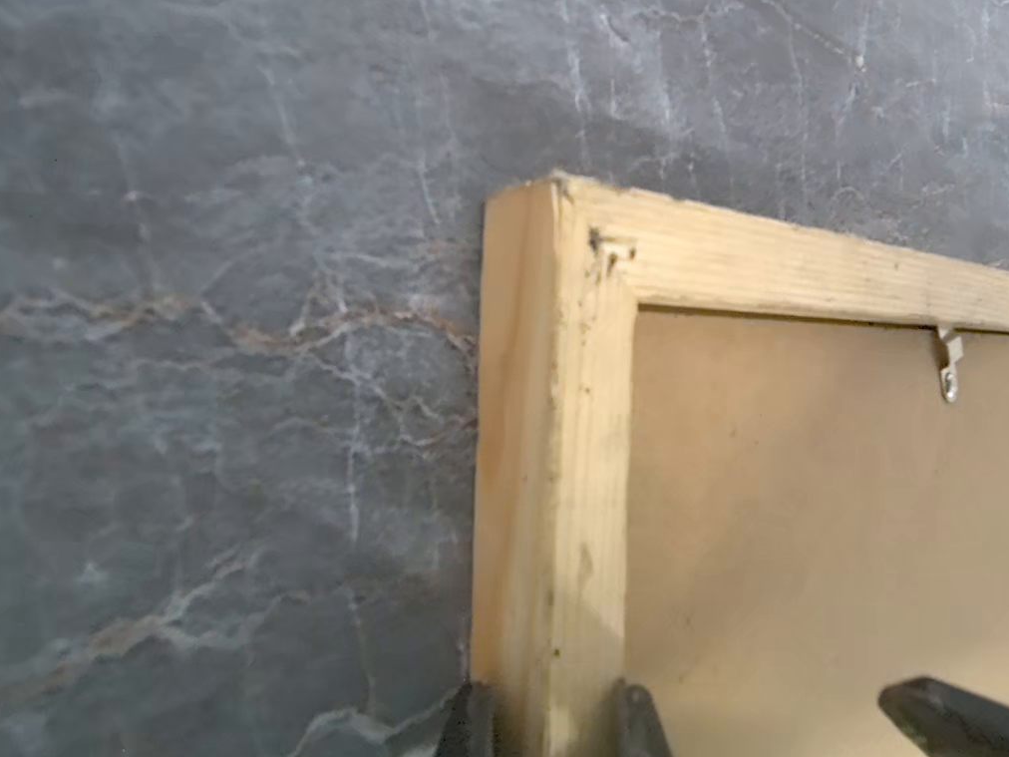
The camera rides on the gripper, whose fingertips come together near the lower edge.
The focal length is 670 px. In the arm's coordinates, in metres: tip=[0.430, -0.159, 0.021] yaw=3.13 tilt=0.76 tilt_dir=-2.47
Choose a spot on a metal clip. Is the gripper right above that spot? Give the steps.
Metal clip: pixel (950, 377)
Spot straight below the gripper: (552, 721)
Offset right in the image ~ 0.129 m
Offset up in the image ~ 0.039 m
Image right, in the arm's axes = (cos(yaw), sin(yaw)) = (cos(3.13), sin(3.13)) = (-1.000, 0.012)
Image up, in the arm's axes = (-sin(yaw), cos(yaw)) = (-0.012, -1.000)
Move = offset right * image right + offset up * image up = 0.129 * (-1.000, 0.012) + 0.039 * (-0.012, -1.000) = (-0.129, -0.037) m
New position = tip + move = (0.430, -0.159) + (-0.129, -0.037) = (0.301, -0.196) m
Length of the move = sqrt((-0.129)**2 + (-0.037)**2) = 0.134 m
Lined up (within 0.02 m)? 0.134 >= 0.02, so no
